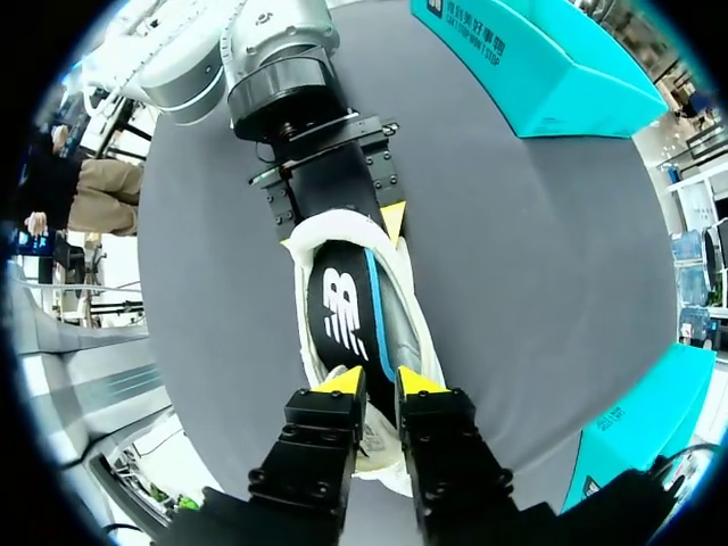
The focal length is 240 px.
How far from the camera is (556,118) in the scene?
16.8cm

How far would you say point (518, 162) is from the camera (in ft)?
0.711

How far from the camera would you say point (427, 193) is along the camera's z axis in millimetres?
228

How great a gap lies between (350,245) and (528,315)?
7.73 inches

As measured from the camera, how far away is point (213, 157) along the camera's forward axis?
0.259 metres

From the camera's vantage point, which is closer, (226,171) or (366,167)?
(366,167)

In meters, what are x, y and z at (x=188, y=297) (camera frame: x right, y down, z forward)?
(-0.277, 0.025, 0.258)

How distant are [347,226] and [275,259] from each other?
0.150 metres

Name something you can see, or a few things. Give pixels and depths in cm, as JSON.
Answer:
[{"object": "floppy insole", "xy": [342, 320], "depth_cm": 13.4}]

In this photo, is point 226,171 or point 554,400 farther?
point 226,171

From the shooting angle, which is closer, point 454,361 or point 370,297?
point 370,297

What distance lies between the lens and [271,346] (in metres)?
0.243

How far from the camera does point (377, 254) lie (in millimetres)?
135

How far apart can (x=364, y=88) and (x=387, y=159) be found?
17.3 centimetres

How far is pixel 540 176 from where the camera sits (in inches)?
8.41

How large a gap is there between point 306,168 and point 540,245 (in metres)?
0.272

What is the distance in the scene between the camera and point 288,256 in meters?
0.241

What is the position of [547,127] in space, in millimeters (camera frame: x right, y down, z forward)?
(197, -182, 190)
